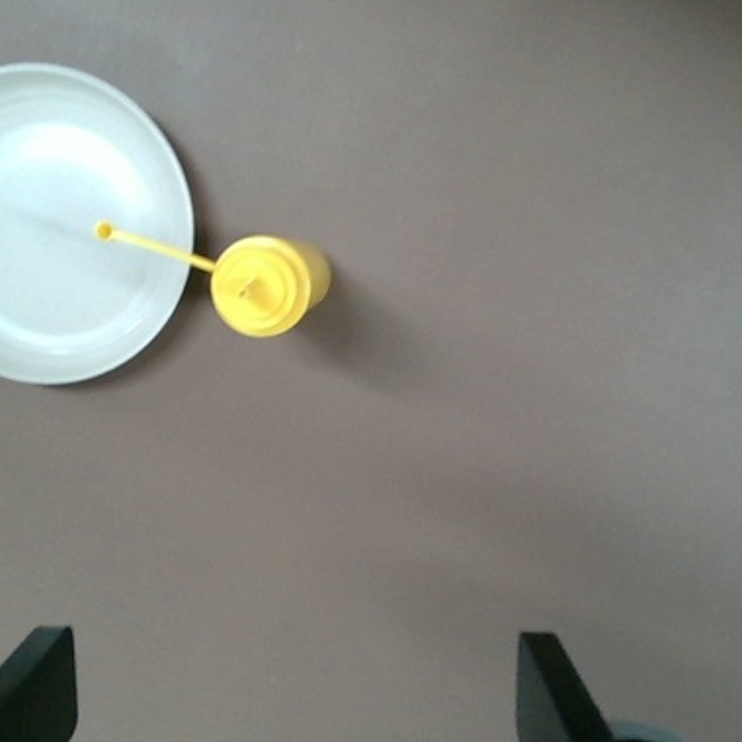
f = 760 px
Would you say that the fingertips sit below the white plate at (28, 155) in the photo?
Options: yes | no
yes

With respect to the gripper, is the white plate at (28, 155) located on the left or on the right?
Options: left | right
left

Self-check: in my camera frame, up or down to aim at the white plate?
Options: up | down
up

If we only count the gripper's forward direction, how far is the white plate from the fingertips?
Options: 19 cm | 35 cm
35 cm

